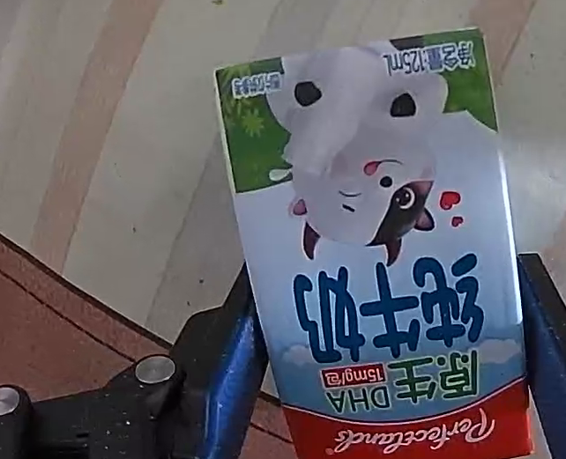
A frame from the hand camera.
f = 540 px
Is the surface at 98,235 nearer to the point the photo was taken from than the surface at 383,376? no
Report the depth value at the surface at 118,144. Give it in inches. A rough figure will do. Answer in a sentence. In this image, the depth of the surface at 118,144 is roughly 5in.
If you stretched a string from the surface at 517,33 straight to the surface at 383,376, how long would it be in inches? A rough figure will do. Answer in a sentence. Going straight from the surface at 517,33 to the surface at 383,376 covers 3in.
Please tell me the depth of the surface at 423,324 as seen from the camera. Give it in inches. A rough figure will do. Answer in a sentence. The distance from the camera to the surface at 423,324 is 4in.
Guess how far the surface at 425,318 is from the lens. Give it in inches. A rough figure will do. Answer in a sentence. The picture puts the surface at 425,318 at a depth of 4in.
What's the straight distance from the surface at 425,318 over to the surface at 509,399 in inches? A rough figure will do. Answer in a sentence. The 3D distance between the surface at 425,318 and the surface at 509,399 comes to 1in.
How far is the surface at 423,324 to the surface at 98,235 in inches? A rough figure will do. Answer in a sentence. Between the surface at 423,324 and the surface at 98,235, the distance is 3in.
